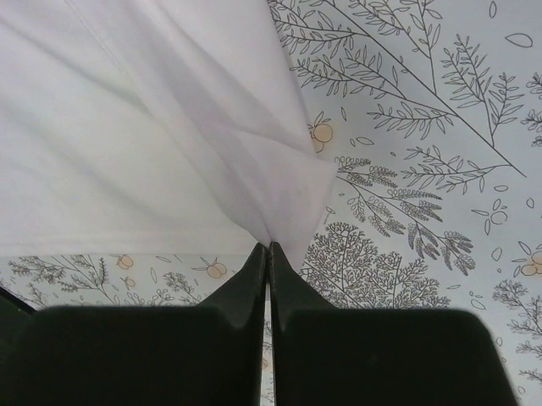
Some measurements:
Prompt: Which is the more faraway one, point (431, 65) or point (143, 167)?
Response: Seen from the camera, of point (431, 65) and point (143, 167) the further one is point (143, 167).

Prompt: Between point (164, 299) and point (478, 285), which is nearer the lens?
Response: Of point (478, 285) and point (164, 299), the shallower in depth is point (478, 285).

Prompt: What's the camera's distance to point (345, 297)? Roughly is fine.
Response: The estimated depth of point (345, 297) from the camera is 9 inches.

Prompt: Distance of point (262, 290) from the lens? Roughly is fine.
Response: Point (262, 290) lies at roughly 4 inches from the camera.

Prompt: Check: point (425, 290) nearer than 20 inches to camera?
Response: Yep

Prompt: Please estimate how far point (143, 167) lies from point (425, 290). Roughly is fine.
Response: The 3D distance between point (143, 167) and point (425, 290) comes to 8 inches.

